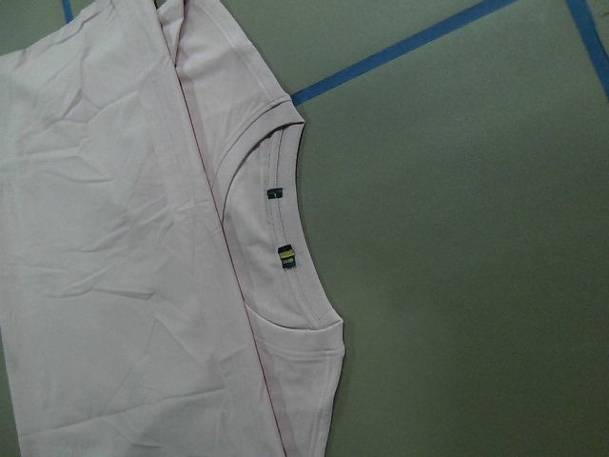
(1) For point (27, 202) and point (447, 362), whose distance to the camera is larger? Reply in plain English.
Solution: Point (27, 202), it's more distant.
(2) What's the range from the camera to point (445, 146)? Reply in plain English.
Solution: It's 0.299 m away.
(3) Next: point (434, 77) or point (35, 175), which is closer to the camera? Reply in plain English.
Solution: The nearer one is point (434, 77).
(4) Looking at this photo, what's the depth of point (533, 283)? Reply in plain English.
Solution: It's 0.275 m away.
